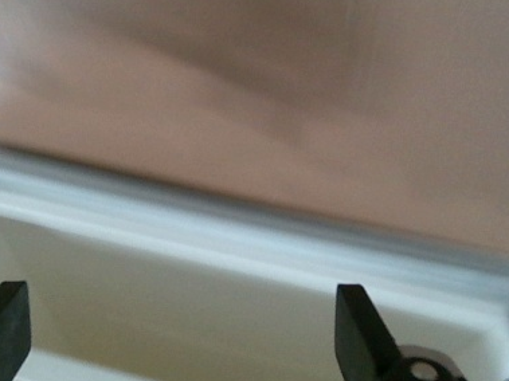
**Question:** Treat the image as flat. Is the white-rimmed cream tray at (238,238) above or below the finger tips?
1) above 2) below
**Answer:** 1

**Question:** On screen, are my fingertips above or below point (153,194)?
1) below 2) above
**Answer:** 1

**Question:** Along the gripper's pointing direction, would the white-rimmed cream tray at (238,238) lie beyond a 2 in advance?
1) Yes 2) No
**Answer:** 1

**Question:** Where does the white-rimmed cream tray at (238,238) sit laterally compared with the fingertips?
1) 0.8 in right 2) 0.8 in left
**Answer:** 1

